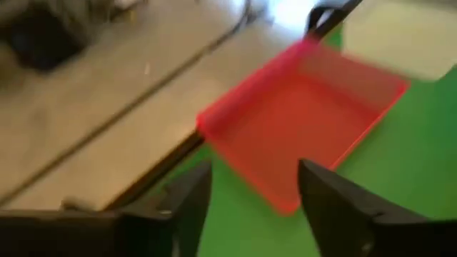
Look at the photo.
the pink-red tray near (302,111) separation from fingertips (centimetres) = 31.2
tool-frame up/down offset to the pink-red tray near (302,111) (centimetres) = down: 4.8
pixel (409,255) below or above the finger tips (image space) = below
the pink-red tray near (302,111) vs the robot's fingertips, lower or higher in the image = higher
